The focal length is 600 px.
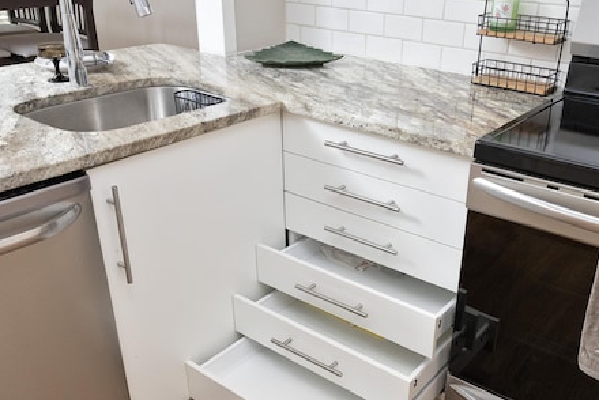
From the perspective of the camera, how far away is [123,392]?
1454mm

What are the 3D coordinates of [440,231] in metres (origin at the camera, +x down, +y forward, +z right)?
(0.08, 1.43, 0.34)

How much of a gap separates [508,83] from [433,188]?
0.50 meters

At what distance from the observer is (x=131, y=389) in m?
1.48

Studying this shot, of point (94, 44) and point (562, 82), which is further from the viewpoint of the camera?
point (94, 44)

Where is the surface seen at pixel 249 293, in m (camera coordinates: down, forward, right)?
(0.28, 1.77, -0.15)

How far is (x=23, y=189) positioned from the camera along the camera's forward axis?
3.86 ft

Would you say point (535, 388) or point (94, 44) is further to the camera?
point (94, 44)

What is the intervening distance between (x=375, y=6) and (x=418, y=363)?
3.96 ft

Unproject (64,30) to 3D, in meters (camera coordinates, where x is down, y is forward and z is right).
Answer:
(-0.44, 1.65, -0.61)

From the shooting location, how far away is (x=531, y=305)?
1.25 meters

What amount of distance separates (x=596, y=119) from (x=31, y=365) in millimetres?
1368

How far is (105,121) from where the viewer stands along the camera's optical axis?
1805 mm

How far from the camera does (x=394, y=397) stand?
1.39 m

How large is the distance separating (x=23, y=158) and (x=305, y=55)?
3.59ft

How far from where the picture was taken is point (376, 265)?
5.74ft

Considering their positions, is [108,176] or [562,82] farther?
[562,82]

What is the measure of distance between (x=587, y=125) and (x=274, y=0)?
132 cm

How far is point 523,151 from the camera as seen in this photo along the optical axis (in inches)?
46.5

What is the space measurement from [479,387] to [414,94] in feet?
2.65

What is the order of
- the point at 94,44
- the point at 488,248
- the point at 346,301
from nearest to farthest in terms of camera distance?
the point at 488,248 → the point at 346,301 → the point at 94,44

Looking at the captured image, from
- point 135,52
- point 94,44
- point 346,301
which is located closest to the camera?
point 346,301

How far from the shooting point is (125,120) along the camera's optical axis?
6.09ft
